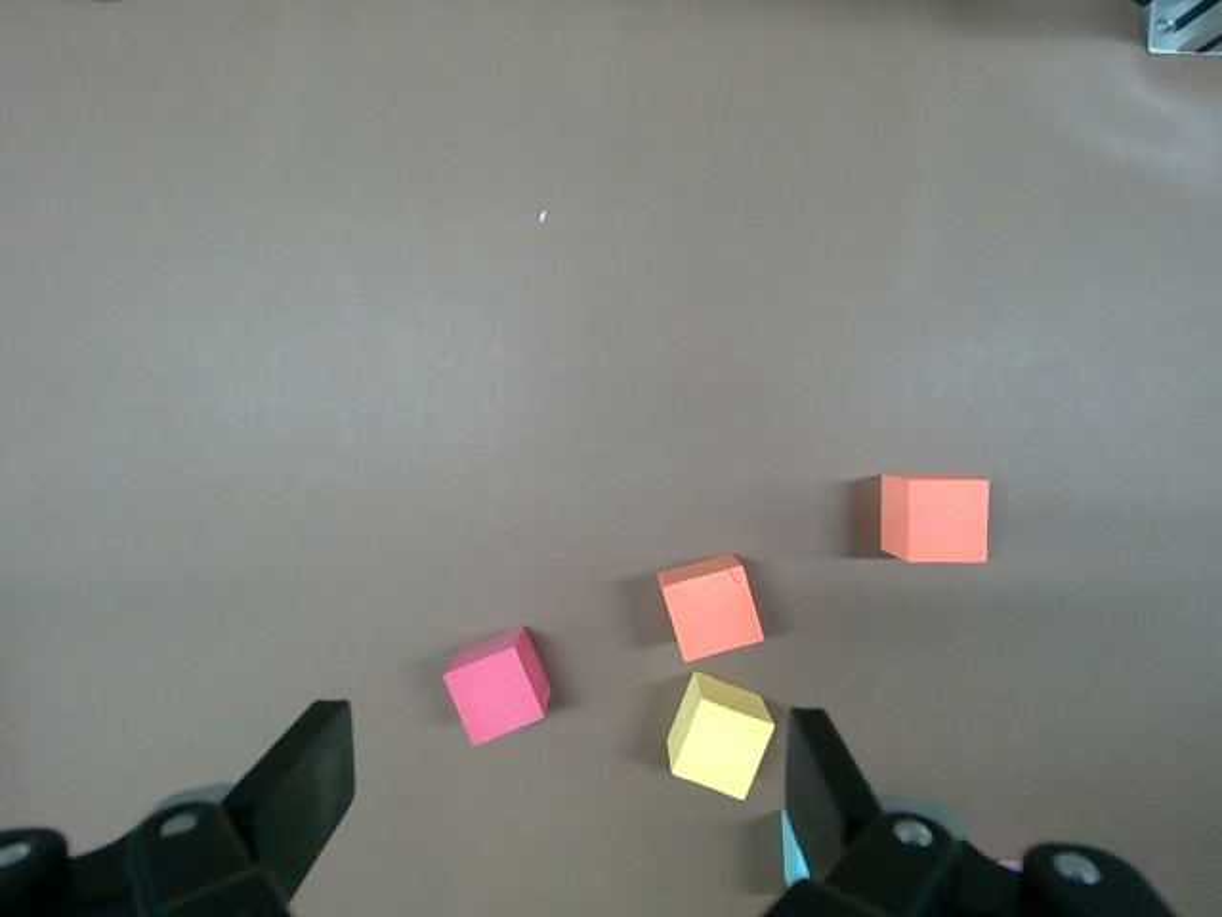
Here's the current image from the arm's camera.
Suppose the robot is aiming for the pink block at (499, 682) but is positioned above the red block at (936, 516) by mistake. To fix this, should it move left or right?

Left.

To keep the pink block at (499, 682) from colliding with the red block at (936, 516), which sideways direction in the image should it not be moved, left or right?

Right.

